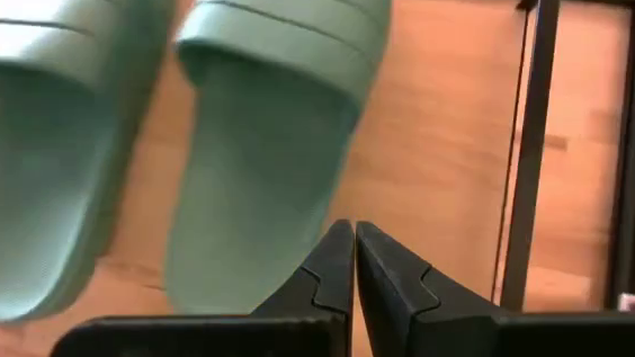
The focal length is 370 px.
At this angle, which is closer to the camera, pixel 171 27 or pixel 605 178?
pixel 605 178

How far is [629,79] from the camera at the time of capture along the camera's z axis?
34.8 centimetres

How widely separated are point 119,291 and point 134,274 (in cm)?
2.3

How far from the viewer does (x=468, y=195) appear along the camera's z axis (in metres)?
0.36

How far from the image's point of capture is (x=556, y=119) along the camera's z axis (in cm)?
35.6

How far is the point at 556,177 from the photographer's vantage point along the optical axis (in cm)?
35.2

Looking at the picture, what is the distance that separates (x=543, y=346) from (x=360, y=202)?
33.6cm

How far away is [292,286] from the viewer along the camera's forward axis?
66mm

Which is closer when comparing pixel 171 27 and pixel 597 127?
pixel 597 127

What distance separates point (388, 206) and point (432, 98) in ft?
0.39

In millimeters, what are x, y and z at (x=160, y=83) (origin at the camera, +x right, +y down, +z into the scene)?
(-171, -103, 401)

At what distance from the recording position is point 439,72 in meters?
0.37

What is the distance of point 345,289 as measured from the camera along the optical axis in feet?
0.22

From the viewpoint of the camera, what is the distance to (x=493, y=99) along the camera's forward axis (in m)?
0.36

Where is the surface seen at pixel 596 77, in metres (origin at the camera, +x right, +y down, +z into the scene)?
(0.281, -0.102, 0.356)

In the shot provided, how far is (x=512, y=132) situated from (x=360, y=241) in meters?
0.33

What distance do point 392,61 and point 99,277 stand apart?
38.2 centimetres

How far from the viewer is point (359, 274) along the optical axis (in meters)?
0.09

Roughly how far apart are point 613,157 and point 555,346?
415mm

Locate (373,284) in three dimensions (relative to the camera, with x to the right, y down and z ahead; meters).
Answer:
(0.013, 0.024, 0.083)
